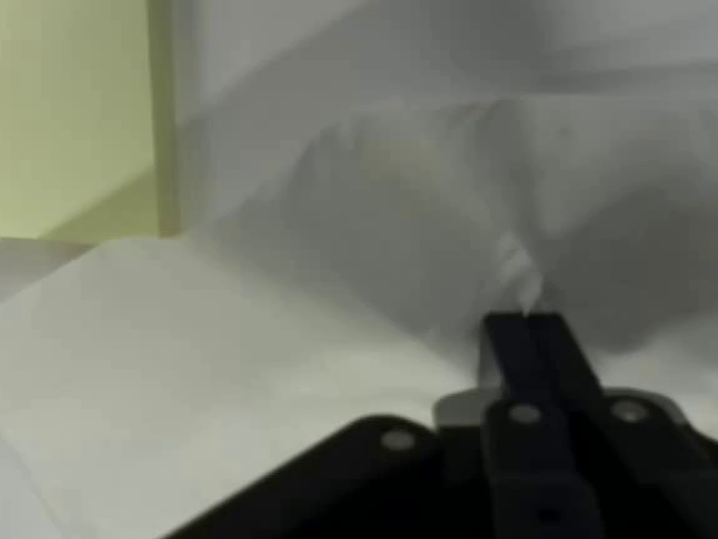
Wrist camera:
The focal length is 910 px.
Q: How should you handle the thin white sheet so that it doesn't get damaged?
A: Pinch gently and lift slowly
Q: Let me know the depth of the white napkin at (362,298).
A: About 0.168 meters.
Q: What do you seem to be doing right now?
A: Gripping a thin white sheet, perhaps to move or fold it
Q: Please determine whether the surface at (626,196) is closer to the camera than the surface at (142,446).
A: Yes.
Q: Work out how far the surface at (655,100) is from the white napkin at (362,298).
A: About 0.062 meters.
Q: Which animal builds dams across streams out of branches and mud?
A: Beavers build dams across streams out of branches and mud.
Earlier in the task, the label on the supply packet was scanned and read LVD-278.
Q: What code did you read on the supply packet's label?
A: LVD-278
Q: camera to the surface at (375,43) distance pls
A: About 0.166 meters.
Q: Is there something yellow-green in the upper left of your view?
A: Yes, there is
